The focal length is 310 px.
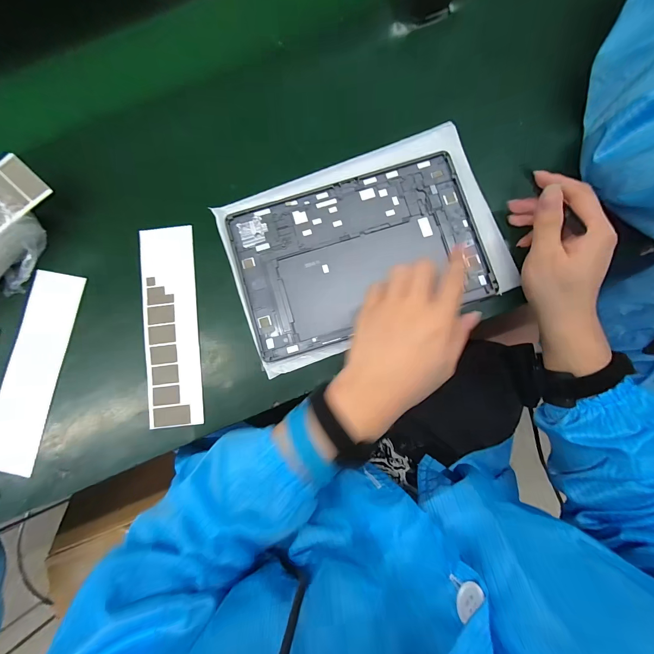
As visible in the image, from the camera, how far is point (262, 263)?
1.112ft

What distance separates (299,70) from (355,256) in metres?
0.23

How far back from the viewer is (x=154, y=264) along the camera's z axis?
34.7cm

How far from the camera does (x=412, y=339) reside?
0.24 metres

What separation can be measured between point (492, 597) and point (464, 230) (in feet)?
1.01

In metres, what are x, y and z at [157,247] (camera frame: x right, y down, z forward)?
(-0.190, -0.090, 0.349)

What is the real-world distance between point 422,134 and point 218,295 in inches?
11.30

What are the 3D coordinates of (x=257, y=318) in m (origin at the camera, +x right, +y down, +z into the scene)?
(-0.074, -0.010, 0.331)

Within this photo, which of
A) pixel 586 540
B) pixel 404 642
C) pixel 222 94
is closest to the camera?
pixel 404 642

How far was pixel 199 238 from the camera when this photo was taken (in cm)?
34.7

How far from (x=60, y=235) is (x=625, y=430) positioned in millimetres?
608

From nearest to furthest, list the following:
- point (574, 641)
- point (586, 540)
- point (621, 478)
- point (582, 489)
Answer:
point (574, 641) → point (586, 540) → point (621, 478) → point (582, 489)

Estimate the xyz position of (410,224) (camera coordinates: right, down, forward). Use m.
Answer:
(0.091, -0.112, 0.339)

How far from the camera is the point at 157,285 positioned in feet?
1.12

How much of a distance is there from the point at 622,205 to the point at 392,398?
30.2cm

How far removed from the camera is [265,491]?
0.23 m

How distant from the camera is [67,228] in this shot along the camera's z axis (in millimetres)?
350

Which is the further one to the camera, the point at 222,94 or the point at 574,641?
the point at 222,94

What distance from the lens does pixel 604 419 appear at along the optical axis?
28.4 cm

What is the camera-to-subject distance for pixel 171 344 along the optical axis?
1.096 ft

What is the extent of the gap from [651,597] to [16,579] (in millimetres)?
1551

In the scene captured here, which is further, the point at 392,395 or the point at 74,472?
the point at 74,472

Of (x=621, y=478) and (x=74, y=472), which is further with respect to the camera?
(x=74, y=472)
